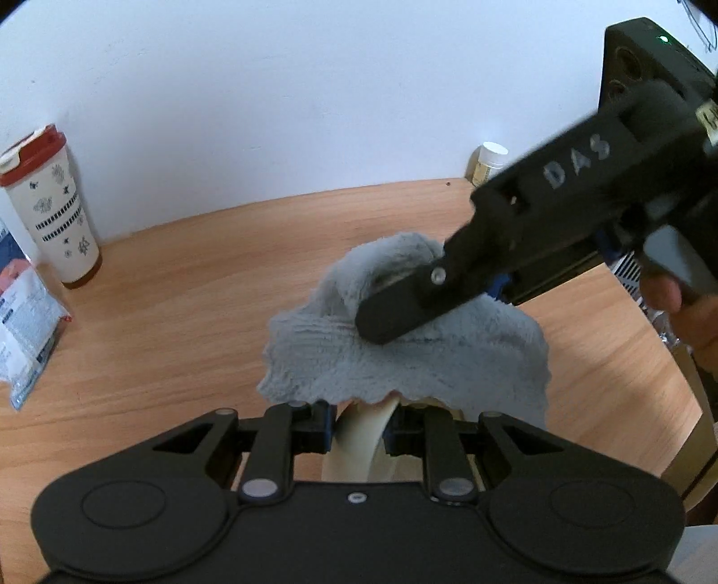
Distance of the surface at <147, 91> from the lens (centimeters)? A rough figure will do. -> 25 centimeters
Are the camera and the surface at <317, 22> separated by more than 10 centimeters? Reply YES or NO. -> YES
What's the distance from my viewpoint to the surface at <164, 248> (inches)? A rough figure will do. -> 14 inches
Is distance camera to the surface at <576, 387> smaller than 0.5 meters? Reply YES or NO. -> YES
